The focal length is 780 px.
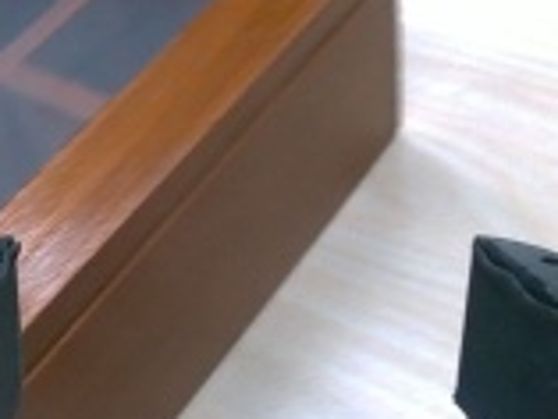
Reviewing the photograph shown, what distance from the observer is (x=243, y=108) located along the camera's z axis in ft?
0.500

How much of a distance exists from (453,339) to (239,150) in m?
0.064

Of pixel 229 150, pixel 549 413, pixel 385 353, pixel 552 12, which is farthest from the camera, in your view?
pixel 552 12

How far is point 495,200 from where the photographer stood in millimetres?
199

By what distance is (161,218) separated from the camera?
142 mm

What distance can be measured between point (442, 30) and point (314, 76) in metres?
0.086

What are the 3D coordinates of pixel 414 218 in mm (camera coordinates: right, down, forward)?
(33, 2, 199)

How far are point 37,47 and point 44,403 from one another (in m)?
0.106

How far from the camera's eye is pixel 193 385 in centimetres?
17.1

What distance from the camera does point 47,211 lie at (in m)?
0.130

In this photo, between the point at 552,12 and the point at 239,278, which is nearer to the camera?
the point at 239,278

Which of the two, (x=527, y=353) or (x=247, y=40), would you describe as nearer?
(x=527, y=353)

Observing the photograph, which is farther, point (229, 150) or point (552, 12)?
point (552, 12)

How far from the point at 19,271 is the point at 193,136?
42mm

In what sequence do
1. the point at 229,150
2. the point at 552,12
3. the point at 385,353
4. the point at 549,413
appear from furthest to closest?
the point at 552,12
the point at 385,353
the point at 229,150
the point at 549,413

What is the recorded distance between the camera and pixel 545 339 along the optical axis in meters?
0.085

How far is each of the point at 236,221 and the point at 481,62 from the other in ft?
0.342

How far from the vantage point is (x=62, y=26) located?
0.198 m

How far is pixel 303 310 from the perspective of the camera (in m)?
0.185

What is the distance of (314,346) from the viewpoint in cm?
17.8

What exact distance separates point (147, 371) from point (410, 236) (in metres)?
0.076

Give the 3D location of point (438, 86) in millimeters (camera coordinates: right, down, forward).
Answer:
(44, -34, 227)

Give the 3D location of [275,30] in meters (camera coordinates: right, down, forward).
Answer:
(-0.001, -0.037, 0.161)
